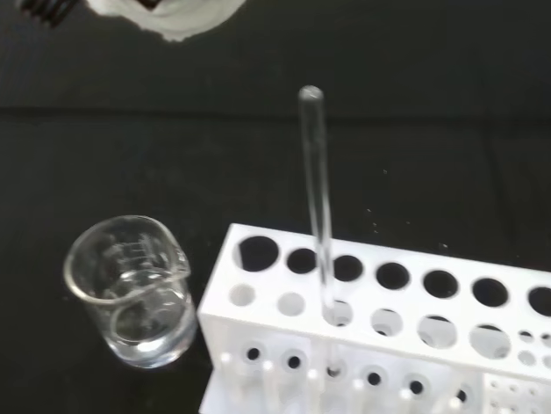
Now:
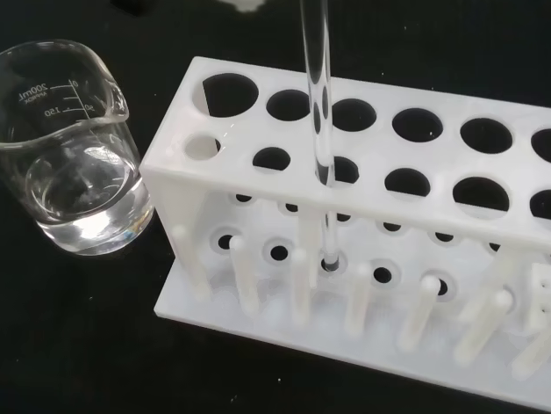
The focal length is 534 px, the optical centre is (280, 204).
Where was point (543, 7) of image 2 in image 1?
[492, 151]
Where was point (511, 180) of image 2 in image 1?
[457, 318]
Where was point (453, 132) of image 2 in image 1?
[417, 281]
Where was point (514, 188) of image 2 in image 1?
[459, 325]
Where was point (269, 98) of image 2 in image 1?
[288, 255]
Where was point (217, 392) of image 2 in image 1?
out of view
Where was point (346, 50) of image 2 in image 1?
[339, 189]
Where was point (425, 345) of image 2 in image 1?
out of view
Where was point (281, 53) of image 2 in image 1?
[288, 192]
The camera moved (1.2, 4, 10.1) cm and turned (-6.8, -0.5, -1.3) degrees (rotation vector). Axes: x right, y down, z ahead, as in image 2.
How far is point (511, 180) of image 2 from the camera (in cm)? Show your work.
Same point in image 1: (457, 318)
Lens distortion: small
With the camera's turn undone = (457, 318) rotated by (6.8, 0.5, 1.3) degrees = (457, 257)
Shift in y = 257 - 180 = 77 px
Pixels from centre = 257 - 204 = 53 px
Depth = (focal length * move down - pixels from centre * move ahead) / shift = (534 * 4 - 53 * 10.1) / 77 = (2136 - 535.3) / 77 = 1600.7 / 77 = 20.8 cm
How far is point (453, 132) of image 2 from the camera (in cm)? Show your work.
Same point in image 1: (417, 281)
Lens distortion: small
With the camera's turn undone = (417, 281) rotated by (6.8, 0.5, 1.3) degrees = (419, 220)
Shift in y = 220 - 132 = 88 px
Pixels from centre = 220 - 204 = 16 px
Depth = (focal length * move down - pixels from centre * move ahead) / shift = (534 * 4 - 16 * 10.1) / 88 = (2136 - 161.6) / 88 = 1974.4 / 88 = 22.4 cm
